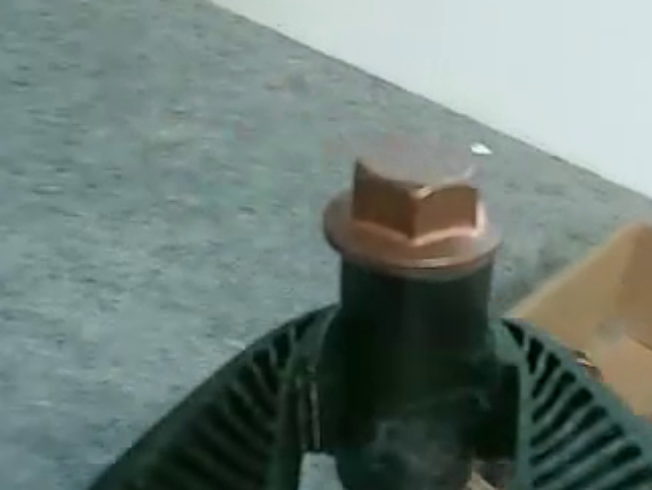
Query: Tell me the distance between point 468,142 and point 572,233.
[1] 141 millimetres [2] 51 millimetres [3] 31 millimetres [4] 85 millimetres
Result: 4
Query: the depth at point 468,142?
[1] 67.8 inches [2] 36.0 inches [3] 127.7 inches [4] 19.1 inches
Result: 4
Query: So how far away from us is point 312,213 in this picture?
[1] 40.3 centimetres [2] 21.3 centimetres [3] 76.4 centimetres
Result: 1
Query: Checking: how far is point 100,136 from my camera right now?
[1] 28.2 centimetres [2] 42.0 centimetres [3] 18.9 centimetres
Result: 2
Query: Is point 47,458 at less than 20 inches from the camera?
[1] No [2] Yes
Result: 2
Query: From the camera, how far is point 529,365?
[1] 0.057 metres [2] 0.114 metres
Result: 2
